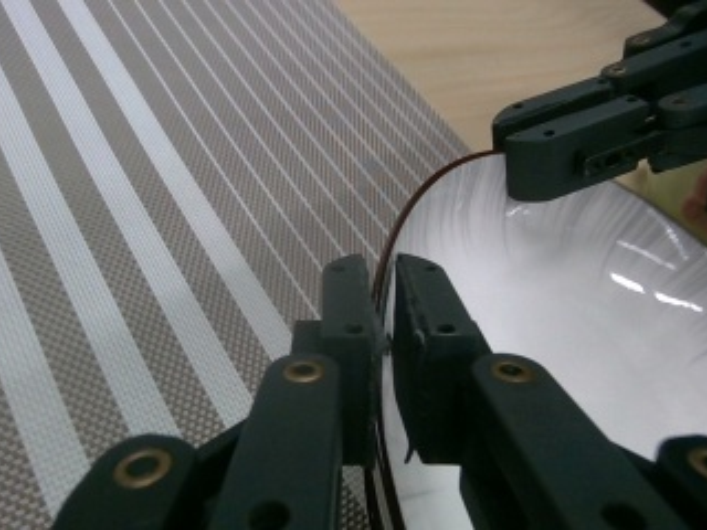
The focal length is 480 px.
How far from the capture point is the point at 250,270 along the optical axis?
0.170 metres

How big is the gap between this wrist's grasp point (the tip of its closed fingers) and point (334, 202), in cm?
9.9

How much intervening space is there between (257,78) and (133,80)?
0.193 ft

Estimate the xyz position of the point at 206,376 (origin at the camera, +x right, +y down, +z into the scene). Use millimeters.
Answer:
(-45, 34, 143)

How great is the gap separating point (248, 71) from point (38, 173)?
11.4 centimetres

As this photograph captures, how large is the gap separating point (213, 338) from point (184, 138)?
92 mm

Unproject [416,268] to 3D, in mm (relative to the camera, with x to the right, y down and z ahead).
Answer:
(12, 1, 96)

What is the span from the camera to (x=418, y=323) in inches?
3.18

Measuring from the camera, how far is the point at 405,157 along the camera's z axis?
0.792 ft

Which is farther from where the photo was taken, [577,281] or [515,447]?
[577,281]

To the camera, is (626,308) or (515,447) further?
(626,308)

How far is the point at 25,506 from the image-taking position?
0.110 metres

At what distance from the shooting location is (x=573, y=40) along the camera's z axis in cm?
43.2

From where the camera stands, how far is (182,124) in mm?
199

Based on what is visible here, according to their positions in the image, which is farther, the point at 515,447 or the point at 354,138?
the point at 354,138

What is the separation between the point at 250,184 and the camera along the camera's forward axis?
0.635 feet

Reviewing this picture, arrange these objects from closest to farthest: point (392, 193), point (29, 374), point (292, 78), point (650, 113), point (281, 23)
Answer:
1. point (29, 374)
2. point (650, 113)
3. point (392, 193)
4. point (292, 78)
5. point (281, 23)

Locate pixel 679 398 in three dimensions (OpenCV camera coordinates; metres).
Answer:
(0.119, 0.049, 0.179)

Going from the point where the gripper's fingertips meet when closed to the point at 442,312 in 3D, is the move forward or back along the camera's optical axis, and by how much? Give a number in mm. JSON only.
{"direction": "back", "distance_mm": 33}

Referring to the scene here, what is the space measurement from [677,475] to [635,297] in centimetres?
15.4

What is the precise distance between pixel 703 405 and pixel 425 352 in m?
0.158

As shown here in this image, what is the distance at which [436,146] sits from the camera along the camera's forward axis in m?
0.257

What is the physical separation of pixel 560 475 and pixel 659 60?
0.165 m

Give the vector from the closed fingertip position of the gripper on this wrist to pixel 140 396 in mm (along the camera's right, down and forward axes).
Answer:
(-65, 30, 19)

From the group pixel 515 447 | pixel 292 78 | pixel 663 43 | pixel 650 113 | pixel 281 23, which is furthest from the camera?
pixel 281 23

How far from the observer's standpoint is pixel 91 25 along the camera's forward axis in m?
0.214

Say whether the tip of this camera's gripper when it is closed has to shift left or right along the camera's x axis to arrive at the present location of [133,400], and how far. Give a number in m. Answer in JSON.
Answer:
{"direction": "left", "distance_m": 0.067}
